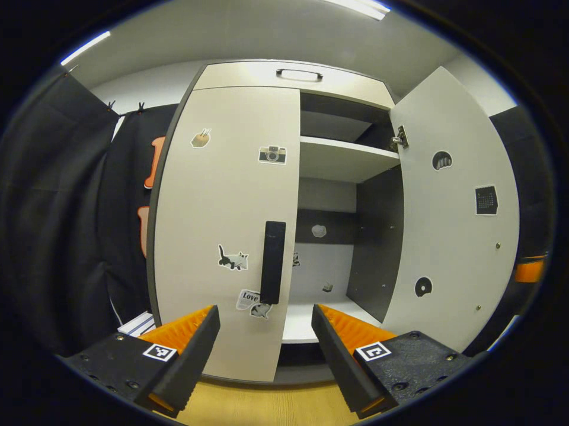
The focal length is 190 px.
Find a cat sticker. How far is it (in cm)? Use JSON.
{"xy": [230, 261], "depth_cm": 31.1}
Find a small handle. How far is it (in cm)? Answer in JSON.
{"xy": [275, 226], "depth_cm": 28.1}
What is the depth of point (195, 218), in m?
0.316
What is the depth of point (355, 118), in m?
0.430
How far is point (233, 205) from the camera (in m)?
0.318
